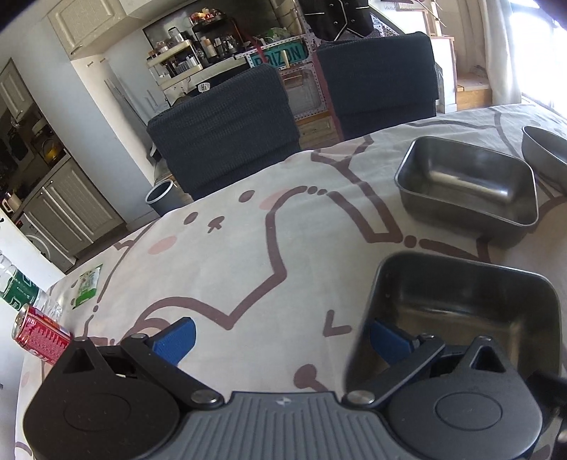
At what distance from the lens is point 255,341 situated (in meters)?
0.211

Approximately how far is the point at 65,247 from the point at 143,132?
1396mm

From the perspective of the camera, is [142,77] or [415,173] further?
[142,77]

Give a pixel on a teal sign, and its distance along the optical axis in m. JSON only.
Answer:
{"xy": [280, 57], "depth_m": 1.335}

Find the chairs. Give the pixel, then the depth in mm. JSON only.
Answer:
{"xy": [226, 124], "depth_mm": 640}

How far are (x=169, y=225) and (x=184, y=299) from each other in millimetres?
153

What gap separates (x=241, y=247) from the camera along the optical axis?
0.286 metres

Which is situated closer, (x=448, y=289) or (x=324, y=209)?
(x=448, y=289)

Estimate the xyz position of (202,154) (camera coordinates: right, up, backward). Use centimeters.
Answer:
(-22.5, 29.4, -67.7)

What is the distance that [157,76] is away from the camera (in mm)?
1371

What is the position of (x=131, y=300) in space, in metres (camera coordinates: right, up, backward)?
(-0.193, -0.053, -0.297)

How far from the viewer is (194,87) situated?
1451 mm

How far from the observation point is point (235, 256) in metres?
0.282

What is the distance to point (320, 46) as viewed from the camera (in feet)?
1.995

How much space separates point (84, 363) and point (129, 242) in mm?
369

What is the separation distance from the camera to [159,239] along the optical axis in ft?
1.175

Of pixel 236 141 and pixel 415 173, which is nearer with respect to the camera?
pixel 415 173

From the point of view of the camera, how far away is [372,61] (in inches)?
23.46

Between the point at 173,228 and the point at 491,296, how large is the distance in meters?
0.381
